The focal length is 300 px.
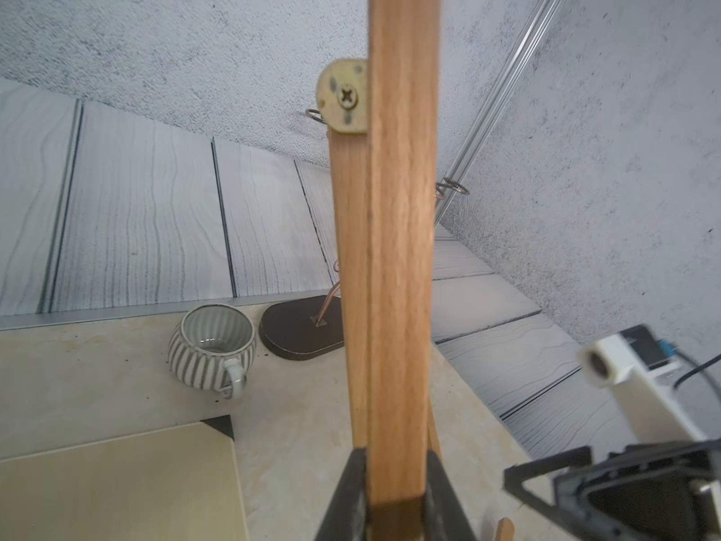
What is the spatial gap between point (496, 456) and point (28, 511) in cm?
60.2

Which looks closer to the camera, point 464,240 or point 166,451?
point 166,451

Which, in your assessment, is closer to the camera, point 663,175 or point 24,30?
point 24,30

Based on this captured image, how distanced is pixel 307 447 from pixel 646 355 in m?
0.379

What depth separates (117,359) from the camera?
1.286 ft

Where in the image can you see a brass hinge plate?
(344,95)

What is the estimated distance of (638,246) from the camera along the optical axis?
505 millimetres

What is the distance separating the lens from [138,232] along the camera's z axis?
43.1 cm

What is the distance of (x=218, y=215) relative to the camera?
48.3cm

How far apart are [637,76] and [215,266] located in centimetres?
78.6

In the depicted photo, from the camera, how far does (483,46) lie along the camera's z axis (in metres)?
0.576

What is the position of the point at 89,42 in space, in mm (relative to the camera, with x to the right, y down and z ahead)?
(-258, -205, 326)

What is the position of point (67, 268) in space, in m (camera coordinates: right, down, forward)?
(-0.359, -0.001, 0.405)

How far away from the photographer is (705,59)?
1.459ft

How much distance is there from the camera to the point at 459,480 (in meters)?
0.452

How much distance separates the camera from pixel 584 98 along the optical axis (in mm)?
557

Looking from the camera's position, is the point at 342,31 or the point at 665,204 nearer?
the point at 342,31

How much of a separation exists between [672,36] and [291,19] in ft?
1.976
